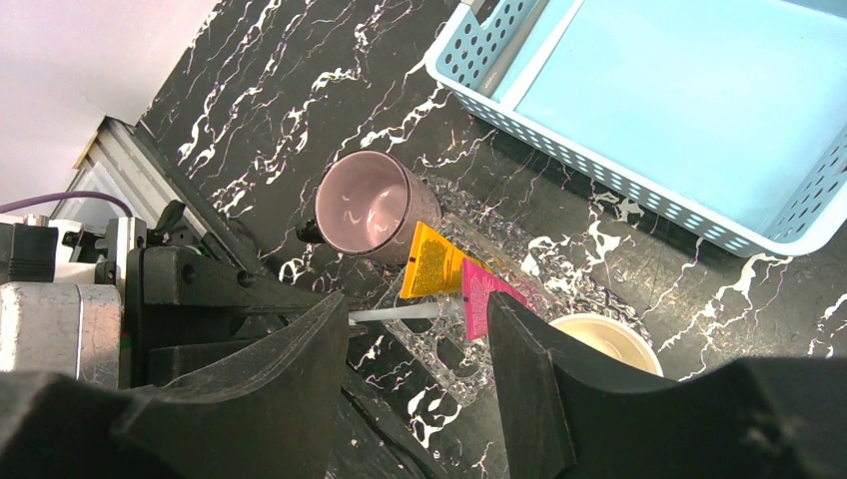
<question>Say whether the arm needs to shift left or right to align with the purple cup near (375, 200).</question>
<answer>Left</answer>
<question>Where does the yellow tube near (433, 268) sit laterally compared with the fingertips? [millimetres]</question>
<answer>15 millimetres to the right</answer>
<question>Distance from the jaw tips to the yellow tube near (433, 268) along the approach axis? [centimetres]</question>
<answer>8 centimetres</answer>
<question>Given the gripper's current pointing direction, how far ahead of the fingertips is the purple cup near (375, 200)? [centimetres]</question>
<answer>23 centimetres</answer>
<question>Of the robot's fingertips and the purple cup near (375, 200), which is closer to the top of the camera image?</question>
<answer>The purple cup near (375, 200)</answer>
